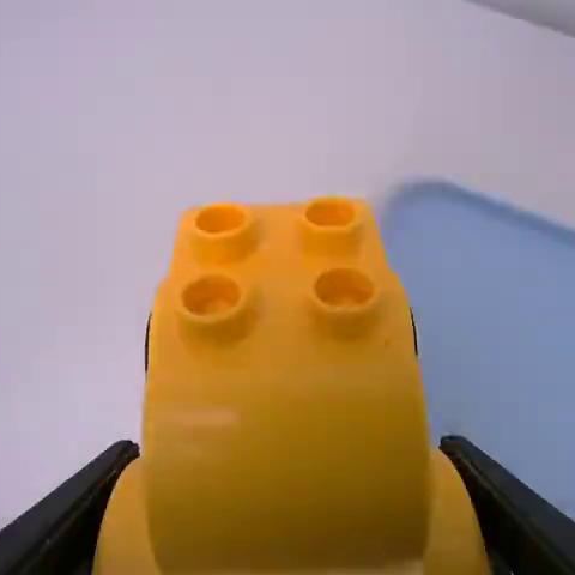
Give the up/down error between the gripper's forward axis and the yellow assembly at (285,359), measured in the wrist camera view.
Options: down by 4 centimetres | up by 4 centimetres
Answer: up by 4 centimetres
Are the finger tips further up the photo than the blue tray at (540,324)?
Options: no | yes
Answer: no
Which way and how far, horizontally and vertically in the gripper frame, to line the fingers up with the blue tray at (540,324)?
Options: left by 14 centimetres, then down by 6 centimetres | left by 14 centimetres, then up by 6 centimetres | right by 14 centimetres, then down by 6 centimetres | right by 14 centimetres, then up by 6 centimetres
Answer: right by 14 centimetres, then down by 6 centimetres
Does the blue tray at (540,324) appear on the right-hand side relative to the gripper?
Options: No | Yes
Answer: Yes
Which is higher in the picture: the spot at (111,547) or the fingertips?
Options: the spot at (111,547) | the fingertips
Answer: the fingertips
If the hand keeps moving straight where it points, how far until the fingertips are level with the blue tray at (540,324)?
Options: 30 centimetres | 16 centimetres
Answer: 16 centimetres
